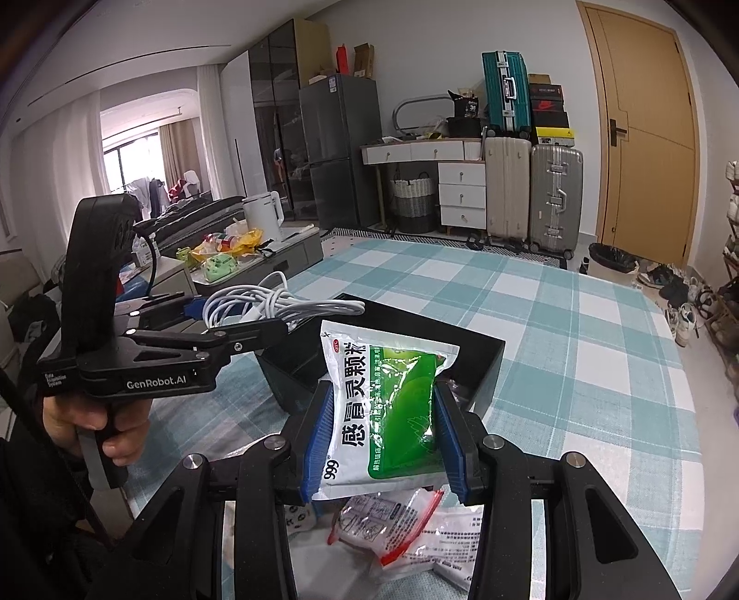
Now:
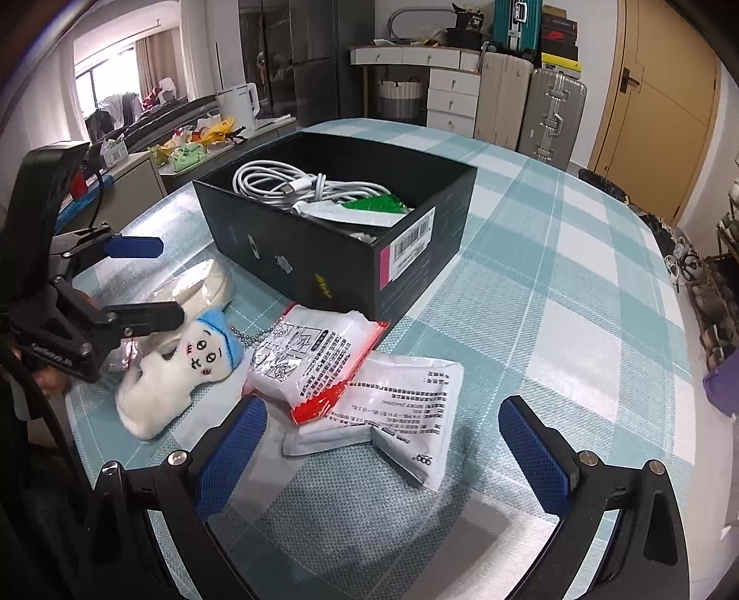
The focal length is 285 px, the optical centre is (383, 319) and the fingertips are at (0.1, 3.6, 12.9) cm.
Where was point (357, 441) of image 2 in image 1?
[422, 570]
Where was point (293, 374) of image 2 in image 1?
[379, 536]
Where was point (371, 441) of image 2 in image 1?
[432, 568]
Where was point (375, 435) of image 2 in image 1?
[437, 566]
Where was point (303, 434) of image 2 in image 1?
[385, 570]
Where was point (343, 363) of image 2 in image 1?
[413, 525]
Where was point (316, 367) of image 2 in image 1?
[395, 530]
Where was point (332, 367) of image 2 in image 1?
[406, 528]
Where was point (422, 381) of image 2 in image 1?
[469, 525]
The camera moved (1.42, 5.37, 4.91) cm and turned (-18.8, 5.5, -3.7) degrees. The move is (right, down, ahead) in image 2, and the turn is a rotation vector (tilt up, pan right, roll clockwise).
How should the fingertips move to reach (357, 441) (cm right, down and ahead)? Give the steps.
Same point in image 1: (422, 570)
Lens distortion: too large to triangulate
Depth by eye ≈ 12.2 cm
Right of the camera ≈ -1.2 cm
Down from the camera ≈ 5.6 cm
Offset = (right, down, depth) - fingertips = (-1.2, 5.6, 12.2) - (0.1, 3.6, 12.9) = (-1.3, 2.0, -0.7) cm
Between the fingers? maybe
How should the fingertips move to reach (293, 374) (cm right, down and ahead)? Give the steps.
Same point in image 1: (379, 536)
Lens distortion: significant, but it mostly cancels in the depth
With the camera's turn undone = (379, 536) rotated by (18.8, -5.5, 3.7) degrees = (345, 414)
Shift in x = 345 - 293 = 52 px
Pixels from centre = 345 - 383 = -38 px
Depth = (focal length · move right - pixels from centre · move ahead) / shift = (285 · 1.42 - (-38) · 4.91) / 52 = (404.7 - (-186.58)) / 52 = 591.28 / 52 = 11.4 cm
Right of the camera ≈ -3.8 cm
Down from the camera ≈ 2.3 cm
Offset = (right, down, depth) - fingertips = (-3.8, 2.3, 11.4) - (0.1, 3.6, 12.9) = (-3.9, -1.3, -1.5) cm
Between the fingers? maybe
